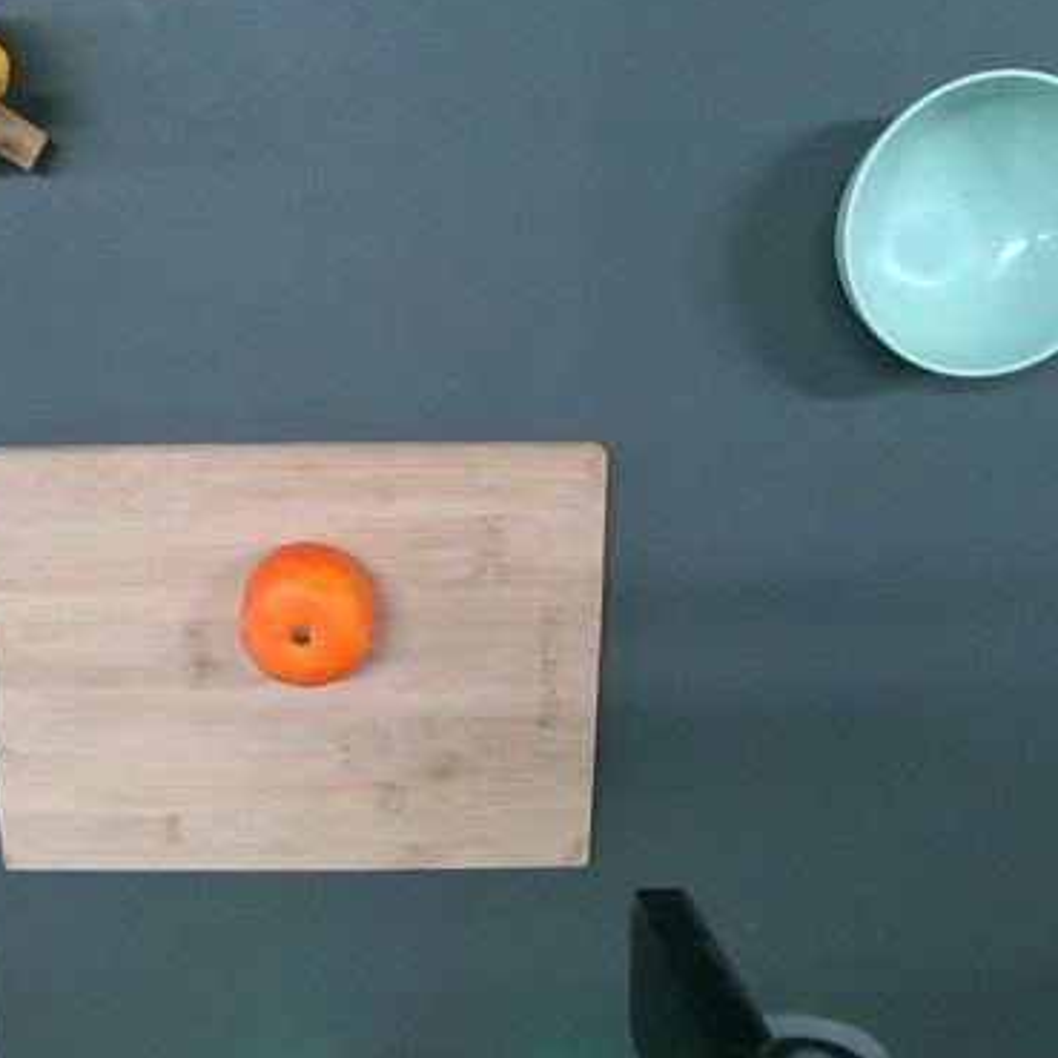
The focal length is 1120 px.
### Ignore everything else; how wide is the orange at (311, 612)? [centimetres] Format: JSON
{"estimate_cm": 6.6}

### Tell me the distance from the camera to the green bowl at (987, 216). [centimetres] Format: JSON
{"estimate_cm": 54.3}

